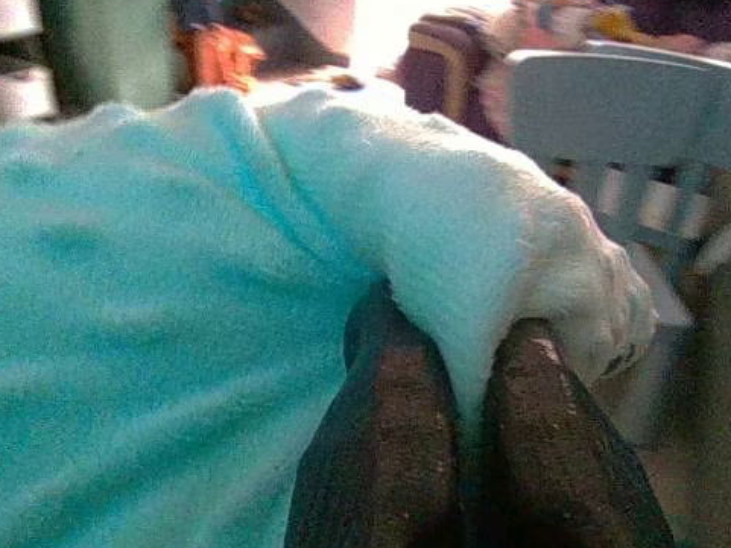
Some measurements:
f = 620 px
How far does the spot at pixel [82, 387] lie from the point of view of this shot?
0.096 m
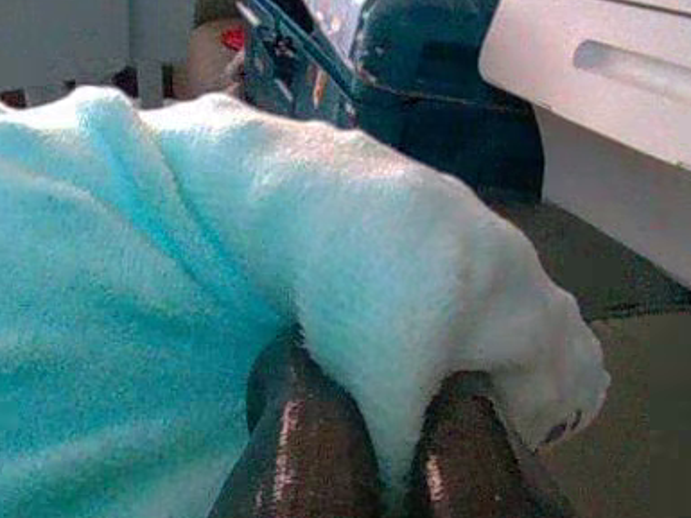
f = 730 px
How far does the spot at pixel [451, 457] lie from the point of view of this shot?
0.066 m
